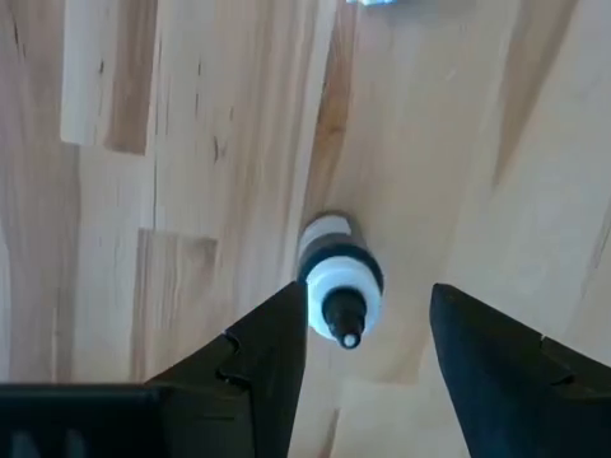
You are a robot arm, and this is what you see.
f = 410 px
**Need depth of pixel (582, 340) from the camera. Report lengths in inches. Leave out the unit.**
10.2

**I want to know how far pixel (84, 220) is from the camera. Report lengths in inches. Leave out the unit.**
9.4

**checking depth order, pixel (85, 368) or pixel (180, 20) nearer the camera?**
pixel (180, 20)

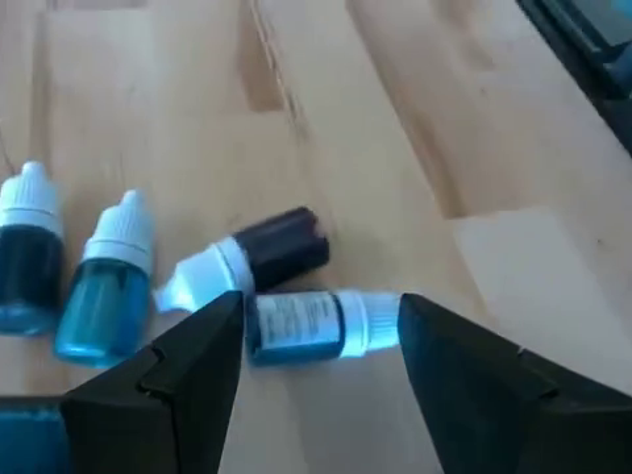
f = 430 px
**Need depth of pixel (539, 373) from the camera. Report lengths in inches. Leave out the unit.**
2.7

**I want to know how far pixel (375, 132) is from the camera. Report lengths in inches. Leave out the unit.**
7.9

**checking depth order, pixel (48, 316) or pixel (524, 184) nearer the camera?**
pixel (48, 316)

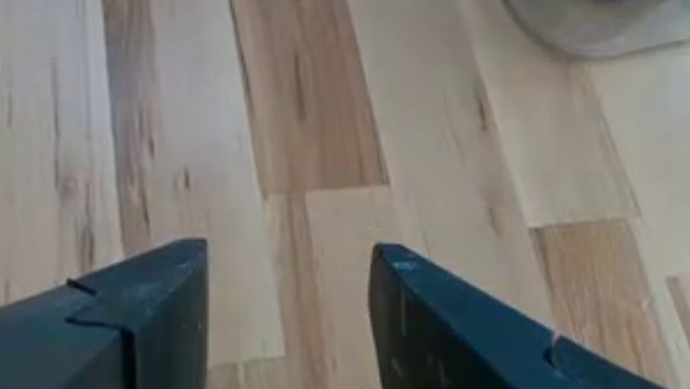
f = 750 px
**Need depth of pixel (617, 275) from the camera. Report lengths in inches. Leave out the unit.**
10.5

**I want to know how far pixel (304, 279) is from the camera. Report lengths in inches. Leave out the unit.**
9.2

